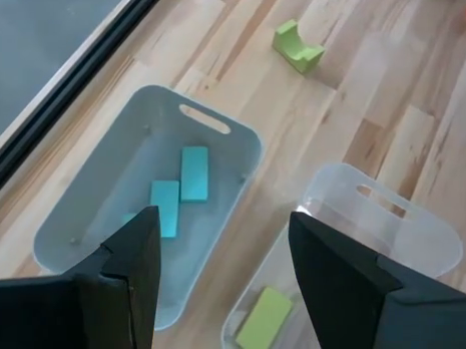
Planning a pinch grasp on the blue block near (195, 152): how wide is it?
My estimate is 3.0 cm.
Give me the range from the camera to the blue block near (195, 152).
Maybe 36.3 cm.
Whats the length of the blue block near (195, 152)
6.1 cm or so.
